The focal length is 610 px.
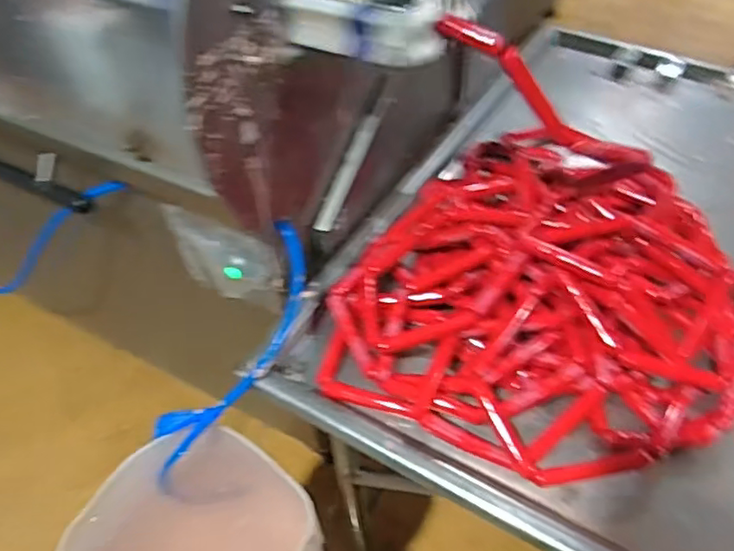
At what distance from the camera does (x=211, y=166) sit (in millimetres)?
704

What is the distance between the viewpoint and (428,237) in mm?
955

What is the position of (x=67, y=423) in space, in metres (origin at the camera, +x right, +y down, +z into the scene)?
(-0.850, 0.425, 1.743)

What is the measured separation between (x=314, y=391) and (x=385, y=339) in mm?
123

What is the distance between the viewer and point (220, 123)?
70.2 cm

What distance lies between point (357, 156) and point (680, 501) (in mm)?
669

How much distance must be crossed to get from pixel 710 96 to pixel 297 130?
3.248 feet

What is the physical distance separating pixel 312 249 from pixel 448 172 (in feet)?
1.296

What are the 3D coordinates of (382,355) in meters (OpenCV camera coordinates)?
(0.022, 0.113, 0.847)

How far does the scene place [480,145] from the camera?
4.080 feet

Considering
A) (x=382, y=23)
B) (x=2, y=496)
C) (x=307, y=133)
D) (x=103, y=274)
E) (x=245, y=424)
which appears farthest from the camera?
(x=2, y=496)

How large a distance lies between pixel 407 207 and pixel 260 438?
0.765 metres

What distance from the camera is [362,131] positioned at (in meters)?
1.000

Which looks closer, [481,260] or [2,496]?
[481,260]

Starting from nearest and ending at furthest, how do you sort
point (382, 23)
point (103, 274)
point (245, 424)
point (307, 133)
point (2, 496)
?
1. point (382, 23)
2. point (307, 133)
3. point (103, 274)
4. point (245, 424)
5. point (2, 496)

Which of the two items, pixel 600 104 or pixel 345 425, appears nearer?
pixel 345 425

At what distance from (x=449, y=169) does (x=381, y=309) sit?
467 mm

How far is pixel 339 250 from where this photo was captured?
1010mm

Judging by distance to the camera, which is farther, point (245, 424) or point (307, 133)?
point (245, 424)

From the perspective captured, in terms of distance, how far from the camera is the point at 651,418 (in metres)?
0.778

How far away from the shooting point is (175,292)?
1373 mm

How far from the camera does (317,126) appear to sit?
0.887 metres

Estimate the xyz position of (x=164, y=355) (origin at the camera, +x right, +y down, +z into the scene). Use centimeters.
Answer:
(-49.9, 20.1, 152.4)
